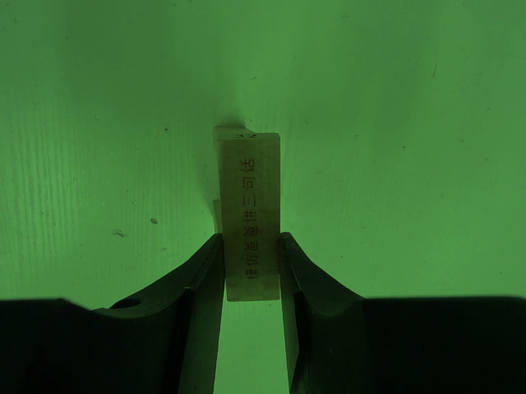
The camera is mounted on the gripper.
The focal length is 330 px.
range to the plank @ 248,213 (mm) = 137
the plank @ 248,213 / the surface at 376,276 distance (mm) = 213
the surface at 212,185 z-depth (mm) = 251
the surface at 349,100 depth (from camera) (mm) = 253
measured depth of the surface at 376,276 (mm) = 306
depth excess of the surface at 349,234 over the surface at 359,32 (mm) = 48
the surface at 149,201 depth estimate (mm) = 245
